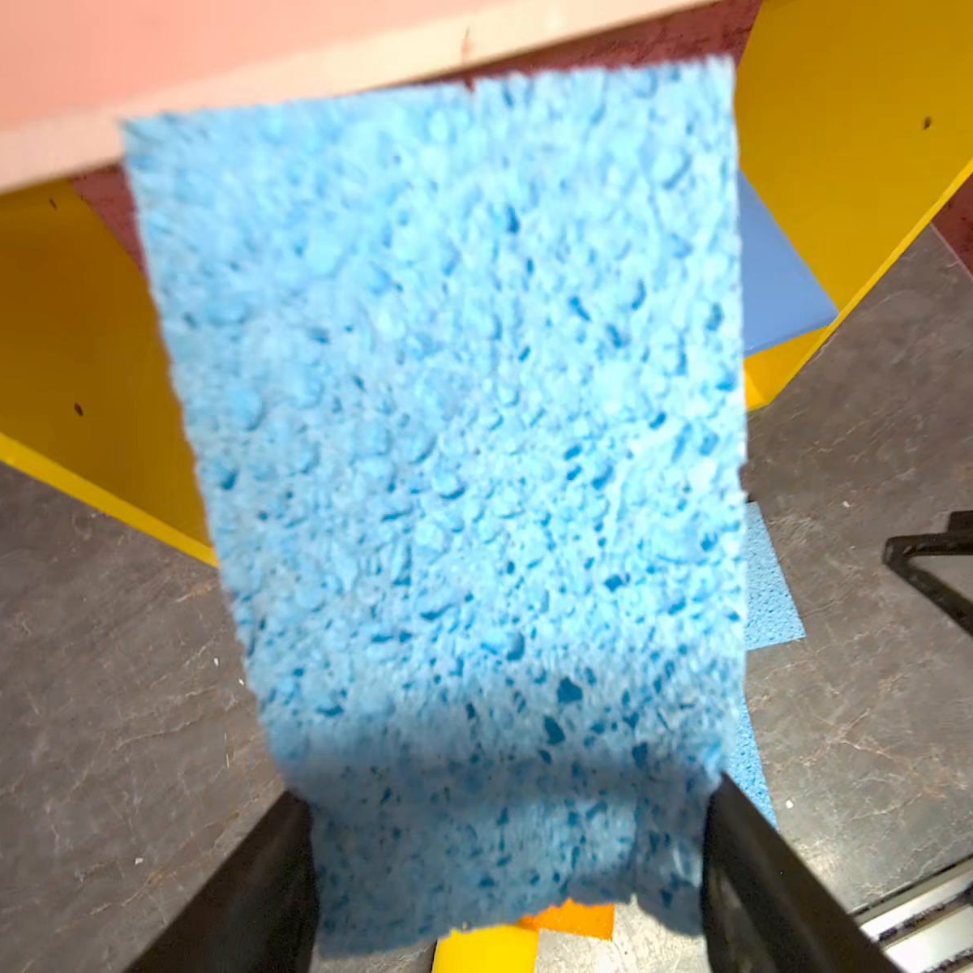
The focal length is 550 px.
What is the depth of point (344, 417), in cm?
7.1
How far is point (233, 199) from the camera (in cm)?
6.5
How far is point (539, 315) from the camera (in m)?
0.070
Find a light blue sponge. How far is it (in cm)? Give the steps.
Location: (452, 404)
Edge pixels: (425, 87), (509, 922)
Apparent size = √((509 − 425)² + (922 − 87)²) = 839 px
Physical size ≈ 11.3 cm
Distance = focal length × physical size / apparent size = 550 × 11.3 / 839 = 7.4 cm
